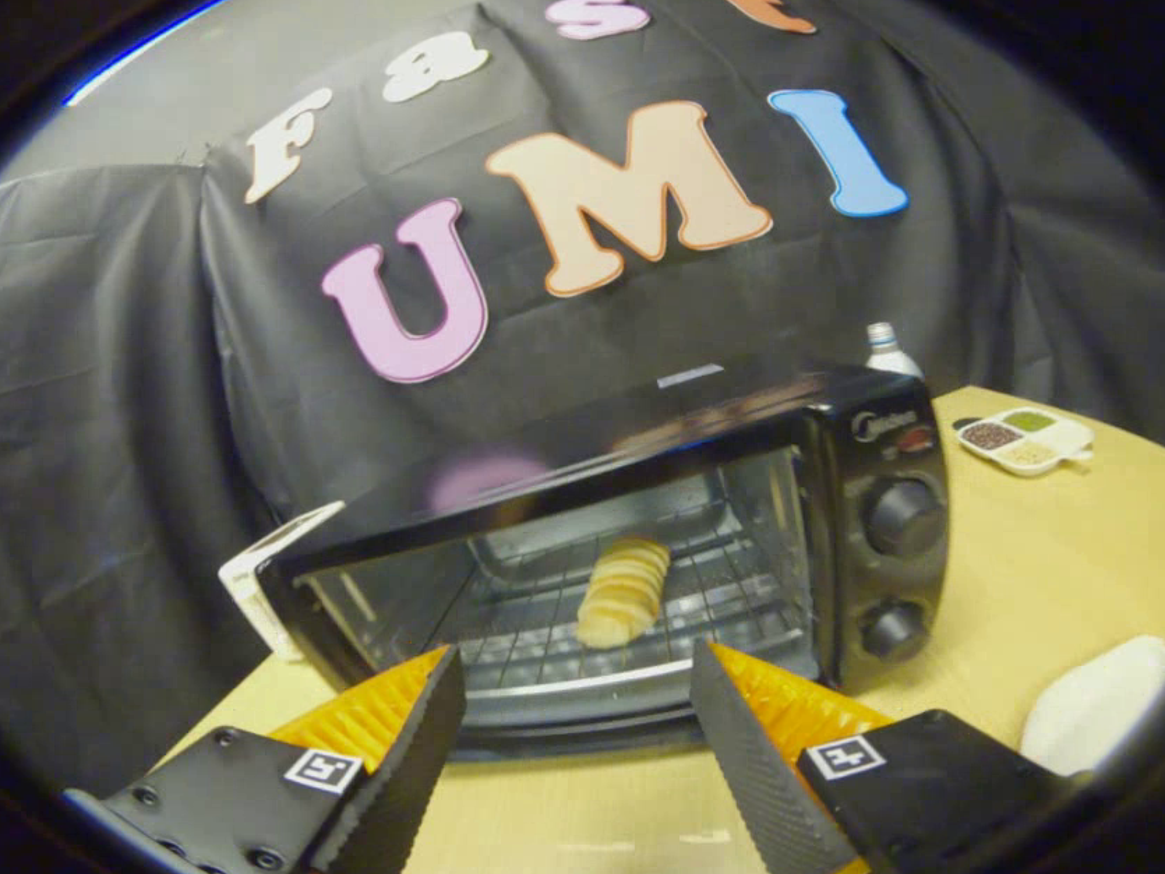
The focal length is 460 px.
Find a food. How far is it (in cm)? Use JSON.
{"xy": [624, 592], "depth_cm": 24.6}
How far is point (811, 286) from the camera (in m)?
0.547
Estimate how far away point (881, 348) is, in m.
0.344
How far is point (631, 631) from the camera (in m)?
0.235
